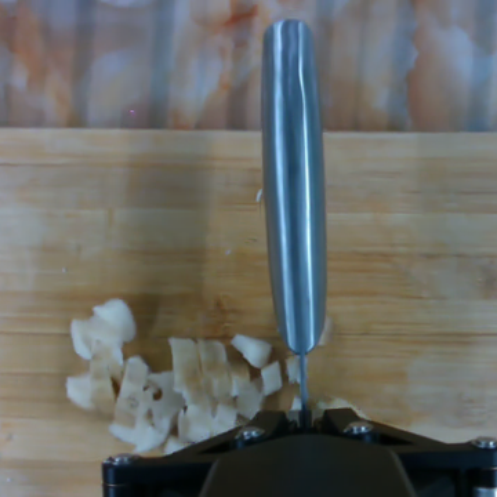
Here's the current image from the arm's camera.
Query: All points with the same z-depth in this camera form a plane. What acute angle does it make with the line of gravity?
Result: approx. 82 deg
